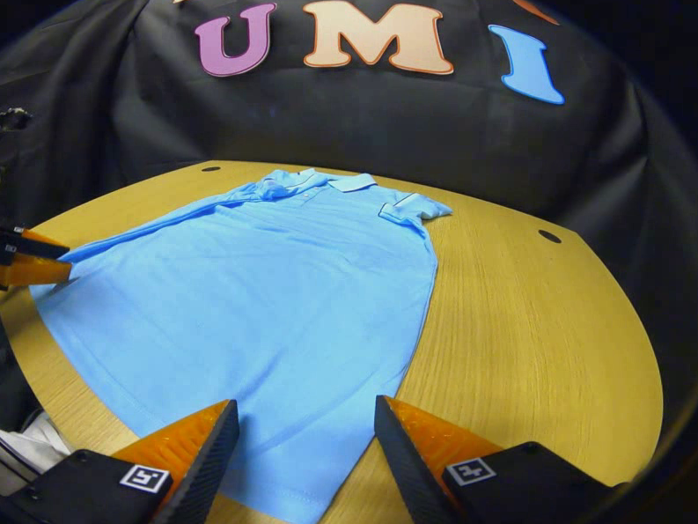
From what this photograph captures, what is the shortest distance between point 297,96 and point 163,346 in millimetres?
729

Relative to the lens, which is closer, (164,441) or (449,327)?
(164,441)

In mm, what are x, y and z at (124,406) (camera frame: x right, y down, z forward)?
(-141, 104, 114)

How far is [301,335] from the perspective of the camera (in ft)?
0.660

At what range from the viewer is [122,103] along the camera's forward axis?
59.0 centimetres

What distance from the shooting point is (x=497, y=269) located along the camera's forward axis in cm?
33.6

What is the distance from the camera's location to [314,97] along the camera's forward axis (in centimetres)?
61.4

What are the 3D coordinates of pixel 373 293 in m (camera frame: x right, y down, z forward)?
(0.023, 0.033, 0.259)

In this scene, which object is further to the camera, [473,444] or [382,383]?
[382,383]

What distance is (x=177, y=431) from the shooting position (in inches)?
3.31

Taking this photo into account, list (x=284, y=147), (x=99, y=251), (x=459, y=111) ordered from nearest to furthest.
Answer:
1. (x=99, y=251)
2. (x=459, y=111)
3. (x=284, y=147)

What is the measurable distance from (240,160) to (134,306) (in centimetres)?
71.9

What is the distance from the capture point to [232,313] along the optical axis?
0.694 ft

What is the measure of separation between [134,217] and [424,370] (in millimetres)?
496

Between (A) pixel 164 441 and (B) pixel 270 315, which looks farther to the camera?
(B) pixel 270 315

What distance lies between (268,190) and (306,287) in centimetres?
27.5

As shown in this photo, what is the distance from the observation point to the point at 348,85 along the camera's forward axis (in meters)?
0.581

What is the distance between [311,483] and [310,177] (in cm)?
57.3

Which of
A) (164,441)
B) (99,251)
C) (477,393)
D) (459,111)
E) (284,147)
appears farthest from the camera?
(284,147)

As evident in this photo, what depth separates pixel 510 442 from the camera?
0.415ft

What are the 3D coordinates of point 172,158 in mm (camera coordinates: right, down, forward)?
(-572, -420, 755)

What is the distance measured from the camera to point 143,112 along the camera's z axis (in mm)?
647

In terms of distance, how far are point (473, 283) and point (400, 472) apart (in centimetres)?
25.1
